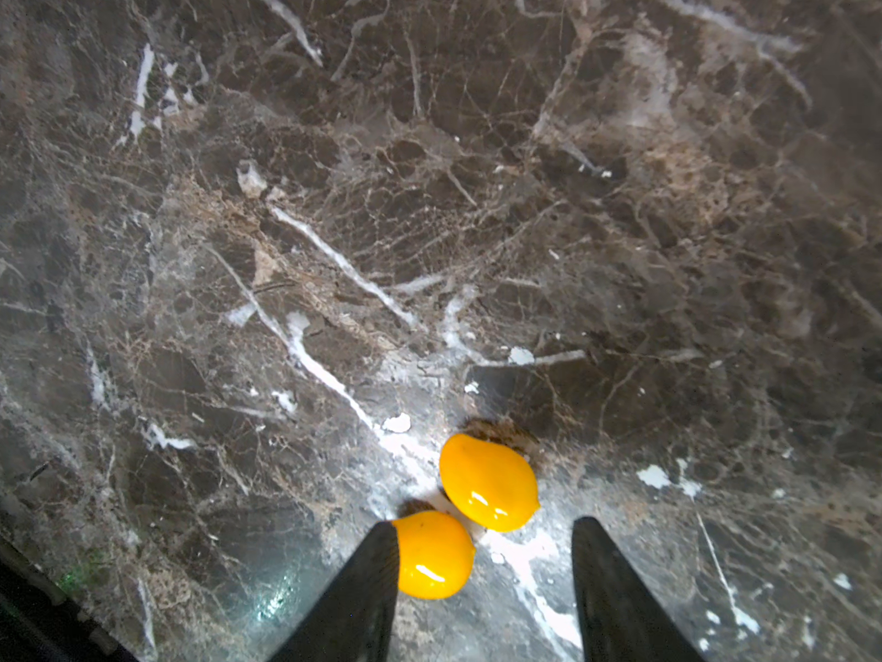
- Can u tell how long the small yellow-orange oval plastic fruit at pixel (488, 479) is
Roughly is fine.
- 4 centimetres.
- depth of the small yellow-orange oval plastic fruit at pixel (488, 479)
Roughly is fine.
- 13 centimetres.
